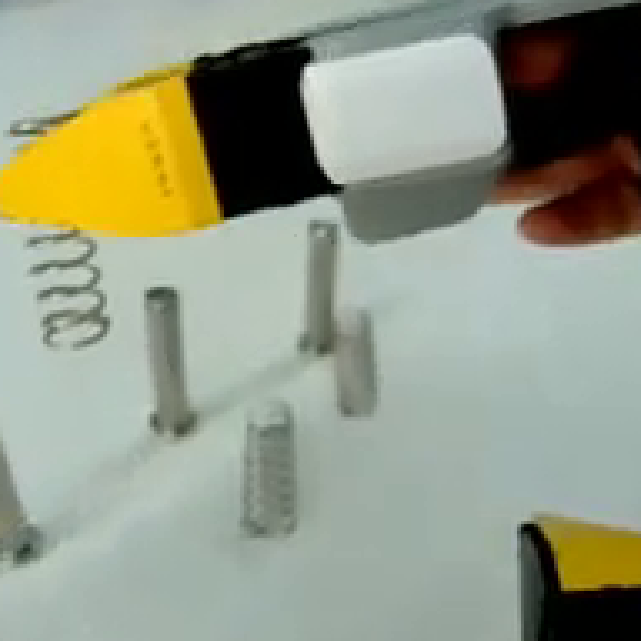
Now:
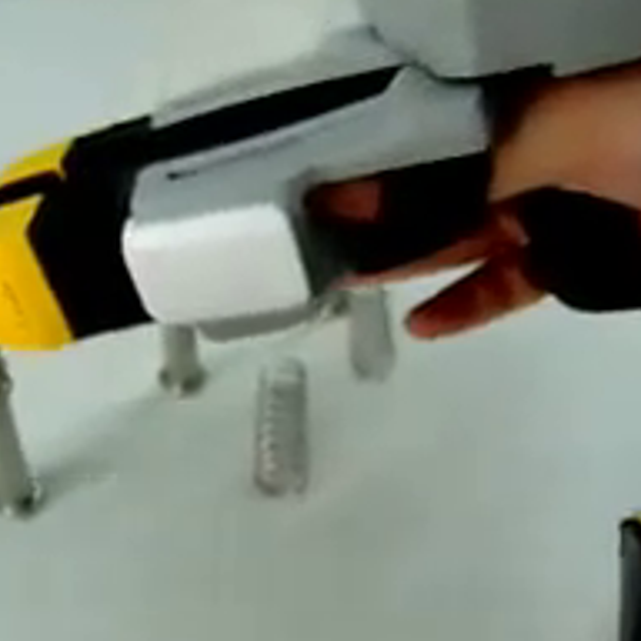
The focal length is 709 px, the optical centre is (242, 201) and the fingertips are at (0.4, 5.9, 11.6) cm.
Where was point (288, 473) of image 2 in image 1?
[276, 514]
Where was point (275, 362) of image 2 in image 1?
[263, 405]
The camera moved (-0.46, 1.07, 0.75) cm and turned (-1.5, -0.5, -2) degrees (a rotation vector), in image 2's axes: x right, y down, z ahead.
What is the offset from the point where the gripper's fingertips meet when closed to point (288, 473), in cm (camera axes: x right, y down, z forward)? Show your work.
Same point in image 1: (276, 514)
Lens distortion: too large to triangulate
Depth by eye ≈ 20.2 cm
Right of the camera ≈ 1.4 cm
Down from the camera ≈ 8.2 cm
Offset = (right, down, depth) − fingertips = (1.4, 8.2, 20.2) − (0.4, 5.9, 11.6) = (1.0, 2.3, 8.6) cm
Between the fingers? no
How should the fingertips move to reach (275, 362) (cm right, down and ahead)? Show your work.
Same point in image 1: (263, 405)
Lens distortion: too large to triangulate
Depth by eye ≈ 24.6 cm
Right of the camera = (x − centre x) × depth ÷ focal length = (275 − 242) × 24.6 ÷ 709 = 1.1 cm
Down from the camera = (y − centre y) × depth ÷ focal length = (362 − 201) × 24.6 ÷ 709 = 5.6 cm
Offset = (right, down, depth) − fingertips = (1.1, 5.6, 24.6) − (0.4, 5.9, 11.6) = (0.7, -0.3, 13.0) cm
Between the fingers? no
